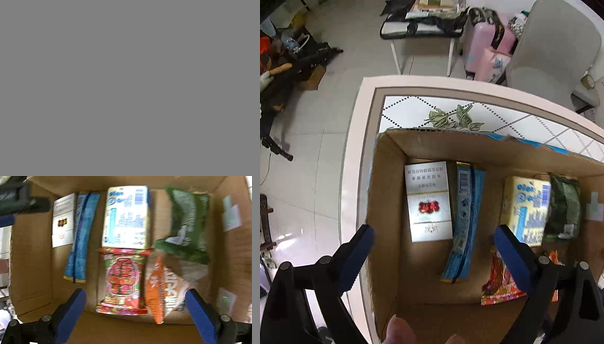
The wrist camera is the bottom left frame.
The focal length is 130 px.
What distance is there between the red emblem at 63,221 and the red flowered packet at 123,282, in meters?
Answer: ~0.174 m.
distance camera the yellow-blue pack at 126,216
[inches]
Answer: ~7.4 in.
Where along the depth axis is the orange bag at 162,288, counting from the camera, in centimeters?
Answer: ~16.0 cm.
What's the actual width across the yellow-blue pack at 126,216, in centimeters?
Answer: ~6.8 cm.
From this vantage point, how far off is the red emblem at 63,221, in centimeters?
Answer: ~24.2 cm.
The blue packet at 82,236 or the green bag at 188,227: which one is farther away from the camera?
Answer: The blue packet.
